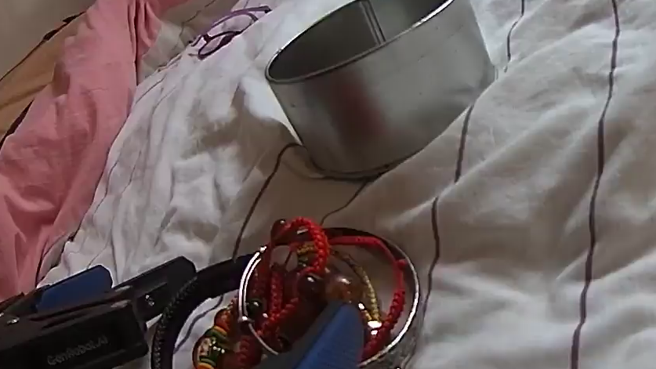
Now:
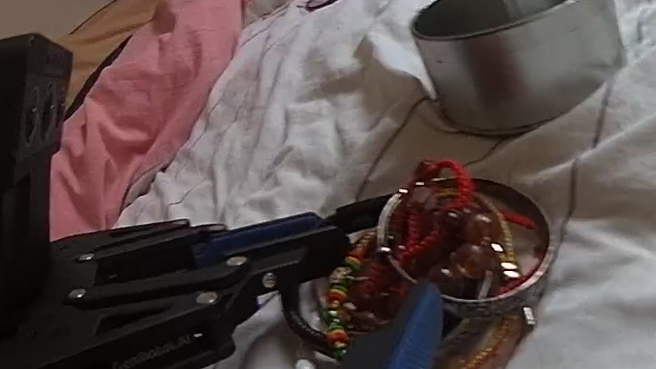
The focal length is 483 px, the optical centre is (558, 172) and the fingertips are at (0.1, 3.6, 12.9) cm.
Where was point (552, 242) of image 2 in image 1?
[419, 293]
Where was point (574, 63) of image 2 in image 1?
[434, 90]
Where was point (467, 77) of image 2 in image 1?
[325, 118]
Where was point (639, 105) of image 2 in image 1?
[503, 129]
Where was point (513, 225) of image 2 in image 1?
[377, 278]
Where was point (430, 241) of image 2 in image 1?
[290, 309]
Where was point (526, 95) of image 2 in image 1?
[387, 130]
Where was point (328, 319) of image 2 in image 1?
out of view
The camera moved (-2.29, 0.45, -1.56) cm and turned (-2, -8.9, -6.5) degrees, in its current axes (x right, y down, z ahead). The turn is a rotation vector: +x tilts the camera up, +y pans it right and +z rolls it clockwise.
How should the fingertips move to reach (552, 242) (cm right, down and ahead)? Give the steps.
Match in image 1: (419, 293)
Lens distortion: too large to triangulate
Estimated depth ≈ 16.6 cm
Right of the camera = (x - centre x) * depth / focal length = (552 - 558) * 16.6 / 483 = -0.2 cm
Down from the camera = (y - centre y) * depth / focal length = (242 - 172) * 16.6 / 483 = 2.4 cm
Offset = (right, down, depth) - fingertips = (-0.2, 2.4, 16.6) - (0.1, 3.6, 12.9) = (-0.3, -1.2, 3.7) cm
If I closed now, would that point be between the fingertips? no
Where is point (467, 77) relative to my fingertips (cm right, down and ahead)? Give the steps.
Match in image 1: (325, 118)
Lens distortion: too large to triangulate
Estimated depth ≈ 20.0 cm
Right of the camera = (x - centre x) * depth / focal length = (467 - 558) * 20.0 / 483 = -3.8 cm
Down from the camera = (y - centre y) * depth / focal length = (77 - 172) * 20.0 / 483 = -3.9 cm
Offset = (right, down, depth) - fingertips = (-3.8, -3.9, 20.0) - (0.1, 3.6, 12.9) = (-3.9, -7.5, 7.1) cm
If I closed now, would that point be between the fingertips? no
